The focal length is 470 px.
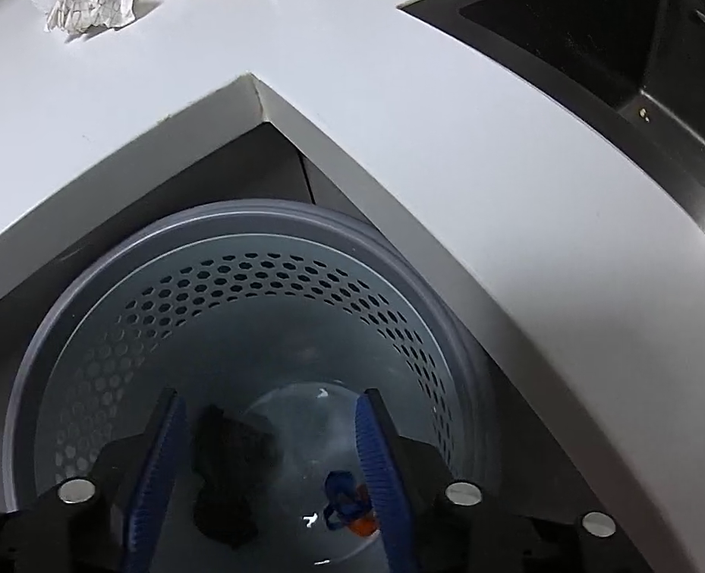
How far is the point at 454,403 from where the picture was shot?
0.687ft

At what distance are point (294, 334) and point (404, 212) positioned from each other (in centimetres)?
21.4

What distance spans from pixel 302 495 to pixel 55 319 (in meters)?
0.278

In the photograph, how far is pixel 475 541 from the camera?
67mm

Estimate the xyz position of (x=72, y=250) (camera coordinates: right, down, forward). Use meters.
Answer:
(-0.154, -0.021, 0.224)

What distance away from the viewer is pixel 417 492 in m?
0.083

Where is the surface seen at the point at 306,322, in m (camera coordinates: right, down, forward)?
(-0.033, 0.026, 0.337)

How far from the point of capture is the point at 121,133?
0.202m

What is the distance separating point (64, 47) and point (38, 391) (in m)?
0.256

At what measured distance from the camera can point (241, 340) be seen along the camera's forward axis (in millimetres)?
356

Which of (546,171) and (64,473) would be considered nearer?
(546,171)

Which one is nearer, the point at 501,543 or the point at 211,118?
the point at 501,543

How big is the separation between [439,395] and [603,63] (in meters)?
0.343

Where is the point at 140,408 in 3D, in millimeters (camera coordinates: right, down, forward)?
(-156, 92, 314)

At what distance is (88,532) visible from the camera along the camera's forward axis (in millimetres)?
63

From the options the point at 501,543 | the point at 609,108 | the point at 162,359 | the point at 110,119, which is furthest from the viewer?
the point at 162,359

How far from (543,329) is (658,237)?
0.211 ft

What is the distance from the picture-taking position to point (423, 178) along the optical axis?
167mm

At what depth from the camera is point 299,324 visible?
0.342 metres

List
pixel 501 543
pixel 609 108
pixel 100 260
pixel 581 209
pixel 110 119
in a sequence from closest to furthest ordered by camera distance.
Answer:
pixel 501 543 → pixel 581 209 → pixel 609 108 → pixel 110 119 → pixel 100 260

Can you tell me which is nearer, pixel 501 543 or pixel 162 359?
pixel 501 543

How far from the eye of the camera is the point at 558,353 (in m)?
0.131

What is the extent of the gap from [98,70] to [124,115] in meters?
0.070
